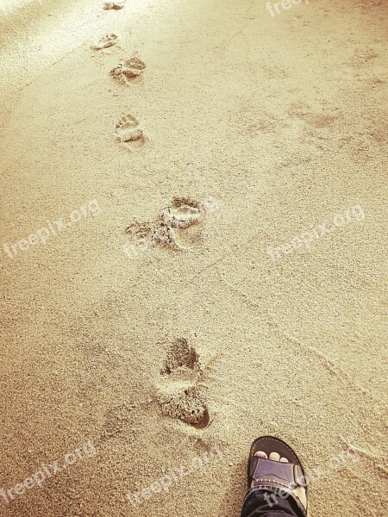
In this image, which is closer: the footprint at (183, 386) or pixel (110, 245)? The footprint at (183, 386), by the look of it.
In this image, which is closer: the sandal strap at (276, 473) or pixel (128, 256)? The sandal strap at (276, 473), by the look of it.
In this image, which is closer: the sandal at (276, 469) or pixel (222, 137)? The sandal at (276, 469), by the look of it.
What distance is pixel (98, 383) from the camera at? It's about 774 mm away.
